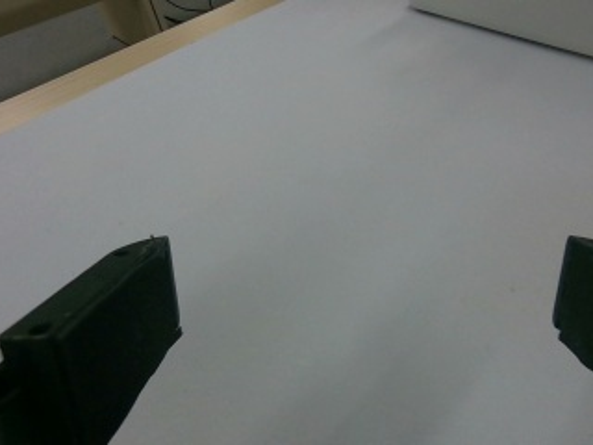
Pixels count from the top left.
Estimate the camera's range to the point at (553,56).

Its depth is about 315 millimeters.

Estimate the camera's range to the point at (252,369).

Its depth is about 183 millimeters.

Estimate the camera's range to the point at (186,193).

Its depth is about 265 millimeters.

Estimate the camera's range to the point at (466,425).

Its depth is about 155 millimeters.

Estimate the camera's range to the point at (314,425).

Its depth is about 164 millimeters.

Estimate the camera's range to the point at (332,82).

Its depth is about 332 millimeters.

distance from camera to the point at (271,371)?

The depth is 182 millimeters.

